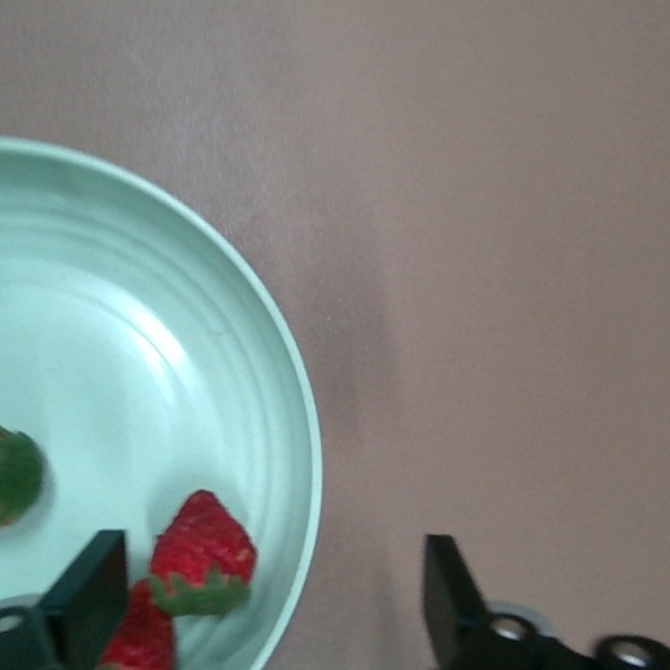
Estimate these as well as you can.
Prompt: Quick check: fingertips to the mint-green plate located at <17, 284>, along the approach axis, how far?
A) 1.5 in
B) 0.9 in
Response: A

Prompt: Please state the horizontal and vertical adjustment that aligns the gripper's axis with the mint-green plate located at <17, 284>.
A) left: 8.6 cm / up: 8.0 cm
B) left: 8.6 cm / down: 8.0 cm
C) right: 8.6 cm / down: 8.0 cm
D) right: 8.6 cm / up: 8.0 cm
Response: A

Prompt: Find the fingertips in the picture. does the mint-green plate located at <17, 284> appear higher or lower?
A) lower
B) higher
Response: B

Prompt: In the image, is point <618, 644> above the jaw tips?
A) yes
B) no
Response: B

